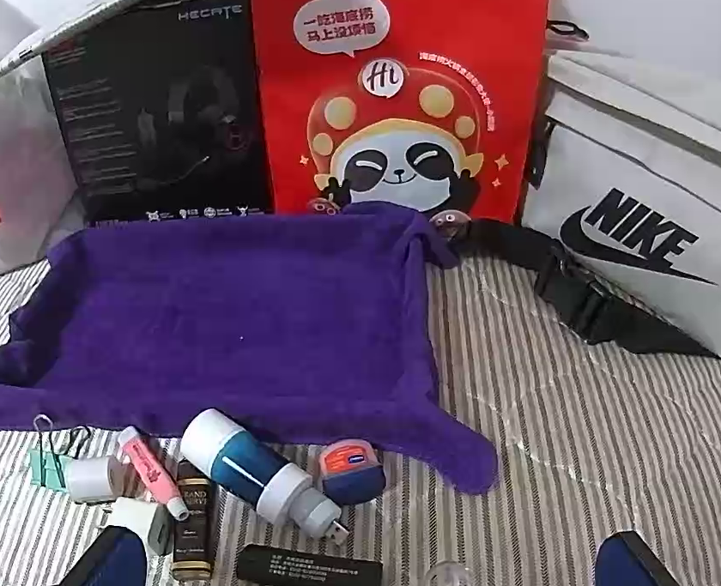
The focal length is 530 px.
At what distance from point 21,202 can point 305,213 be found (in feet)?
0.962

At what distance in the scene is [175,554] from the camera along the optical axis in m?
0.258

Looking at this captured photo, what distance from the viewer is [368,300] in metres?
0.424

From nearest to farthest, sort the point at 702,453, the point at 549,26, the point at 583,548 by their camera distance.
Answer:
the point at 583,548 → the point at 702,453 → the point at 549,26

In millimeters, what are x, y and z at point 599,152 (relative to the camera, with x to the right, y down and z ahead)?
(193, -122, 393)

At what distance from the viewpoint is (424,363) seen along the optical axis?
1.084ft

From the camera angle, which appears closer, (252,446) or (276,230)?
(252,446)

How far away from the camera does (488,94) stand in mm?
407

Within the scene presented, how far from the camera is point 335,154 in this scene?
449mm

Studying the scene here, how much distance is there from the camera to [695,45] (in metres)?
0.429

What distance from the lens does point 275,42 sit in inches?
15.46

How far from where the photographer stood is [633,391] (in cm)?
35.1

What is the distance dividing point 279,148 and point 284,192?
0.148 ft

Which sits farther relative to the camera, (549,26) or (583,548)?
(549,26)

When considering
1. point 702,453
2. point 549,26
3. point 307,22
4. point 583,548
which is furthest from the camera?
point 549,26

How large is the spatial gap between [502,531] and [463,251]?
27.2 cm

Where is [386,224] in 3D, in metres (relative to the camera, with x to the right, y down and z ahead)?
(0.022, -0.059, 0.452)

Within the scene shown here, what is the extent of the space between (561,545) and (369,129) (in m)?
0.347

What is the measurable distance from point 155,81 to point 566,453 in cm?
44.9

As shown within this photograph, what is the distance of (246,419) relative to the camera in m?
0.311

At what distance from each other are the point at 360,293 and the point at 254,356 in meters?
0.104

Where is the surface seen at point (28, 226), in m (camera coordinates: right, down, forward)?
(-0.344, -0.083, 0.471)

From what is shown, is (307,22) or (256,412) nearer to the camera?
(256,412)
